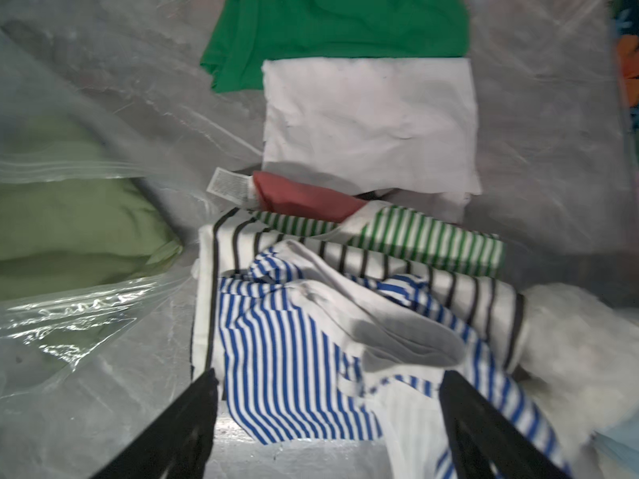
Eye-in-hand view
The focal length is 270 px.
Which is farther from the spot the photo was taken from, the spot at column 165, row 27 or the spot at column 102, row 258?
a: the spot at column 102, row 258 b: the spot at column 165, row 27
b: the spot at column 165, row 27
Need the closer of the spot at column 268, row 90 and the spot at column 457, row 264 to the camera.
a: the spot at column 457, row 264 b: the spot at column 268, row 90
a: the spot at column 457, row 264
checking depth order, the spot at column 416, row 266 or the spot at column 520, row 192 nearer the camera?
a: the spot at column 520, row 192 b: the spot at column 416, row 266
b: the spot at column 416, row 266
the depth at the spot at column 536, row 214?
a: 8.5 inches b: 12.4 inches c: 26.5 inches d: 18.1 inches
b: 12.4 inches
